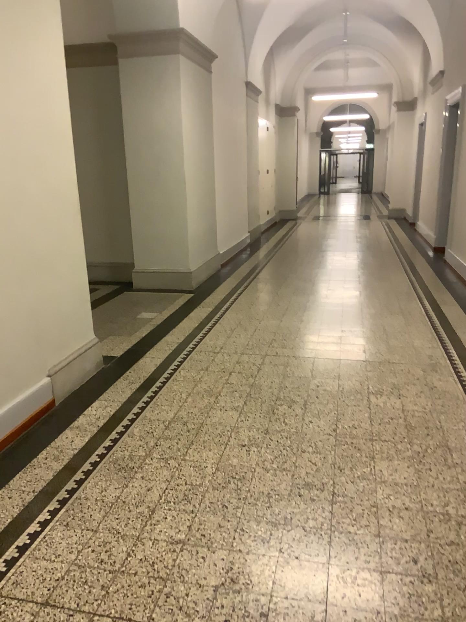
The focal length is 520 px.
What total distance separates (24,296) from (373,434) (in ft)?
7.36

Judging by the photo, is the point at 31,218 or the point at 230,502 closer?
the point at 230,502

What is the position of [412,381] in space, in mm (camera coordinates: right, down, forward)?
(1281, 548, 3656)

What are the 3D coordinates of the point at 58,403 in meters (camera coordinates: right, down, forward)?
(-1.16, 0.66, 3.43)

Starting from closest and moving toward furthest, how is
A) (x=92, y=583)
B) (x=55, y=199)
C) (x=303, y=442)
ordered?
(x=92, y=583) → (x=303, y=442) → (x=55, y=199)

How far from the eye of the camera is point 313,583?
6.31ft

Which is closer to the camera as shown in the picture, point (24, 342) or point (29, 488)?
point (29, 488)

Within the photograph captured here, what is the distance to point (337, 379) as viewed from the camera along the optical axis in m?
3.72

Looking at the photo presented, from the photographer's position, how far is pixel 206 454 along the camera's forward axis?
281 cm

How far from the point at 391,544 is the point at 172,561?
2.93 ft

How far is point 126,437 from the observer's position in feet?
9.84

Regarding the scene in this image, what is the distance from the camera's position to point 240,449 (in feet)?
9.34

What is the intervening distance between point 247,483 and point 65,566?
2.96 feet

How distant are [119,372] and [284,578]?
2314 mm

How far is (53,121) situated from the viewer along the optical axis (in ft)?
11.1

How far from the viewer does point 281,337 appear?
179 inches

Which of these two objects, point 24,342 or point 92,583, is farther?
point 24,342

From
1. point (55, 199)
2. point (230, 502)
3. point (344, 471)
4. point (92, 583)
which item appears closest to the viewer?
point (92, 583)

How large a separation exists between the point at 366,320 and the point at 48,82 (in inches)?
133

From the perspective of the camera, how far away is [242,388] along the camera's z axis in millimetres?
3596

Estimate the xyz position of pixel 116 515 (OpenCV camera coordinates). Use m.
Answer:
(-0.52, 0.95, 2.33)

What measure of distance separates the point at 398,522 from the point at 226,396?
150 centimetres

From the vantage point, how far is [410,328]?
4766 millimetres
